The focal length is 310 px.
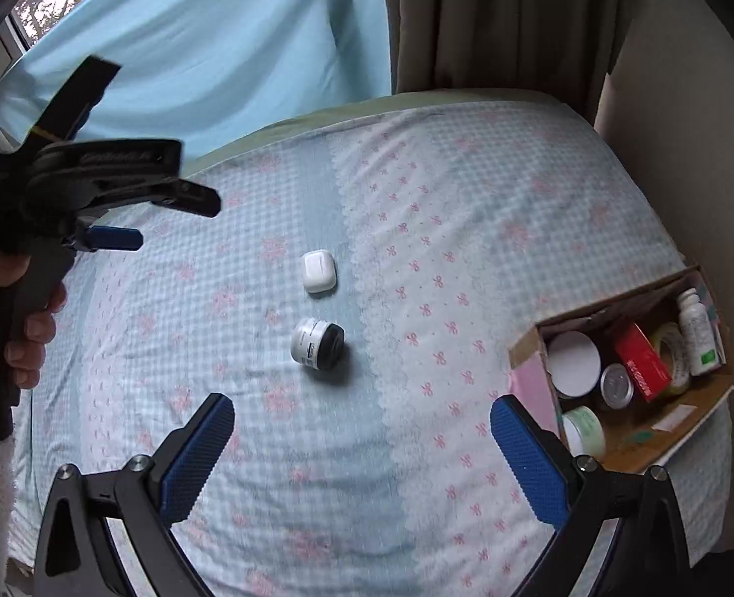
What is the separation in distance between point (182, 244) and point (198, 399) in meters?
0.290

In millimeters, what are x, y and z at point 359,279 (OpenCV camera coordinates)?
(-10, -25, 396)

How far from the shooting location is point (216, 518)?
0.282m

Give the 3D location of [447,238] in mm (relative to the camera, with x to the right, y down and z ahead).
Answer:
(108, -81, 396)

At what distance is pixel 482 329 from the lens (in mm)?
342

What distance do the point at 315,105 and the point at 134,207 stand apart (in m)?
0.581

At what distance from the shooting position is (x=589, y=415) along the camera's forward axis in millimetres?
225

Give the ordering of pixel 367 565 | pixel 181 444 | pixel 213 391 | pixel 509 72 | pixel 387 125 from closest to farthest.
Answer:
pixel 181 444, pixel 367 565, pixel 213 391, pixel 387 125, pixel 509 72

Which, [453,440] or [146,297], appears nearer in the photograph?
[453,440]

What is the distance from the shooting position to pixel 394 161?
0.472 m

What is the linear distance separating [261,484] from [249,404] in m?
0.104

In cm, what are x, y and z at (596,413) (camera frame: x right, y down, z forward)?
(27.7, 13.4, 26.9)

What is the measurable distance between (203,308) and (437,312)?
0.336 m

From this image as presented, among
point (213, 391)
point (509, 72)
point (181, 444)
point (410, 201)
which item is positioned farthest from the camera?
point (509, 72)

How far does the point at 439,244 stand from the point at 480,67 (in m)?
0.549

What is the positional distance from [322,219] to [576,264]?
0.376 metres

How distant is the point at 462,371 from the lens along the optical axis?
1.074 ft

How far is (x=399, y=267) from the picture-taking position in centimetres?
39.2

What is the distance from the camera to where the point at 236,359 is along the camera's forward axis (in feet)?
1.229

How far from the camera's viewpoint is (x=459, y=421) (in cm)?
30.6

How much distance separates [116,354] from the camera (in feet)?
1.342

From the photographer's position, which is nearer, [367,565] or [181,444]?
[181,444]

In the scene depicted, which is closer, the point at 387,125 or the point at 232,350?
the point at 232,350
